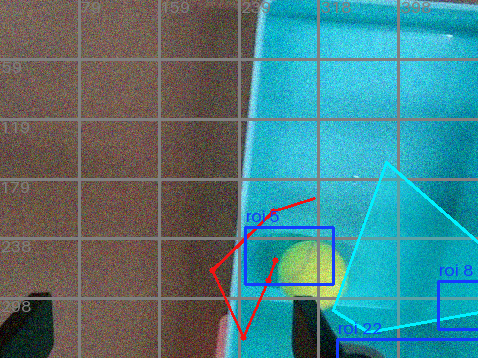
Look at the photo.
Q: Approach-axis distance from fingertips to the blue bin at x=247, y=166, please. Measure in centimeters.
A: 15 cm.
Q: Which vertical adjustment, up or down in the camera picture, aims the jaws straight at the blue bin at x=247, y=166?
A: Up.
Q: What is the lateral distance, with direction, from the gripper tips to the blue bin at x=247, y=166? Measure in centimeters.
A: Right by 5 cm.
